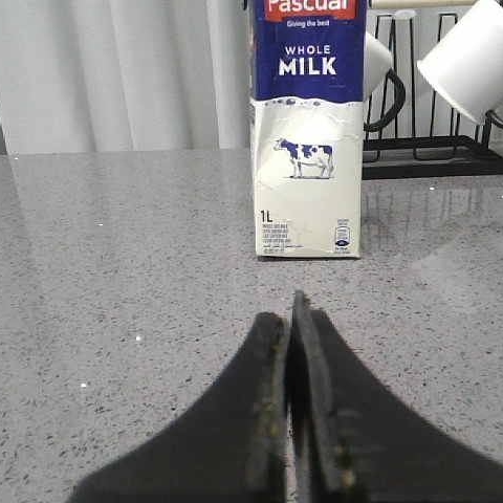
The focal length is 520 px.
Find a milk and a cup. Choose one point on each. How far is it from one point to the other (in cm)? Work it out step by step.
Milk: pixel (306, 42), depth ≈ 31.5 cm
Cup: pixel (488, 55), depth ≈ 47.8 cm
Gap across the image ≈ 17.9 cm
Depth gap = 47.8 - 31.5 = 16.3 cm
Straight-line distance = √(gap across the image² + depth gap²) = √(17.9² + 16.3²) = 24.2 cm
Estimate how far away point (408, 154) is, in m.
0.606
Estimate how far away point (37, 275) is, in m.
0.367
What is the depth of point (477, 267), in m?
0.353
